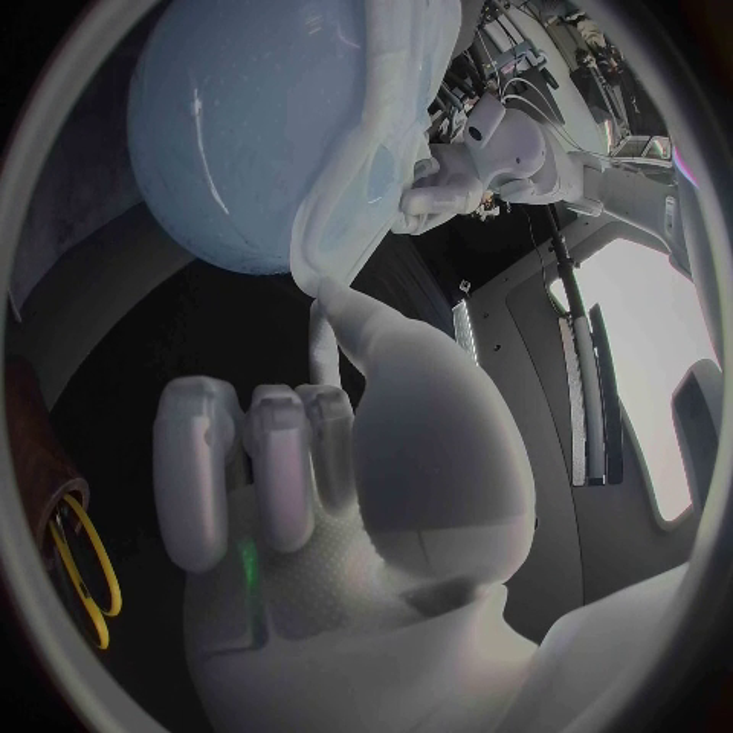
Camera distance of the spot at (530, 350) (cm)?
150
